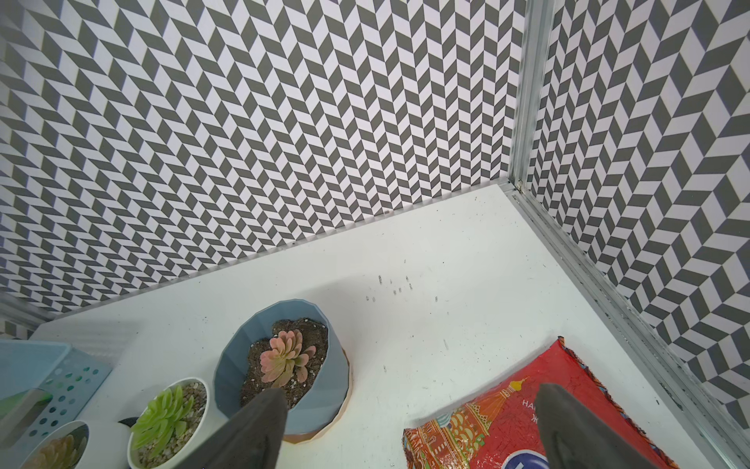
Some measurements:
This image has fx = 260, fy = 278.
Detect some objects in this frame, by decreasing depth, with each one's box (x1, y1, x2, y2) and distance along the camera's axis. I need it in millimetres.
- white plant pot: [24, 420, 130, 469]; 345 mm
- pink succulent plant: [260, 330, 316, 388]; 293 mm
- green succulent plant: [131, 385, 194, 458]; 291 mm
- blue plant pot: [214, 299, 349, 435]; 287 mm
- red plastic packet: [403, 337, 678, 469]; 281 mm

